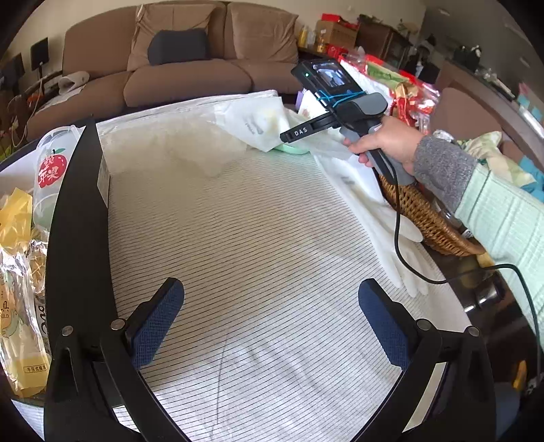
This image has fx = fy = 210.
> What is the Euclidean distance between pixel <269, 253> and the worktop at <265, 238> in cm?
2.1 cm
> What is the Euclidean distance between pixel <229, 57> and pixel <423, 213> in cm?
150.4 cm
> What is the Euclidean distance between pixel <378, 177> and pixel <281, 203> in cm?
20.3 cm
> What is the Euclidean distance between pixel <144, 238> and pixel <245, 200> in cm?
14.7 cm
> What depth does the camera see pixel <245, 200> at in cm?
29.3 cm
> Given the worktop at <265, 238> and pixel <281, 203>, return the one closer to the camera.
the worktop at <265, 238>
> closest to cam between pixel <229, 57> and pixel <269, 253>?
pixel <269, 253>
